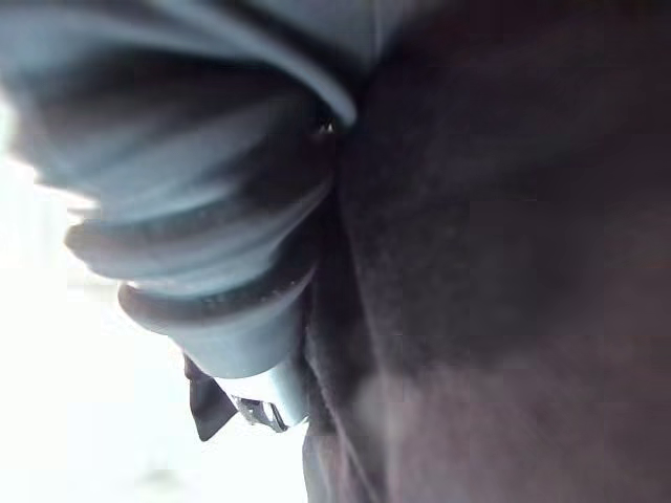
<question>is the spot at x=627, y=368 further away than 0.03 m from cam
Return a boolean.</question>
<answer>true</answer>
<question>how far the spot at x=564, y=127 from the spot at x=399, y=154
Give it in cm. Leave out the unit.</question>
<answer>2.7</answer>
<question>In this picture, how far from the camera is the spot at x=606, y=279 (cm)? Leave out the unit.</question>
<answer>6.3</answer>
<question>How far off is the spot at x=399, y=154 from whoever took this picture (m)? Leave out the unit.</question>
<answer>0.063</answer>
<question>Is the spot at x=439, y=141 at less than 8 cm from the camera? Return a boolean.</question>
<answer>true</answer>
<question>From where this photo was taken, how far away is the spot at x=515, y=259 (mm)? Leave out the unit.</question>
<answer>51</answer>
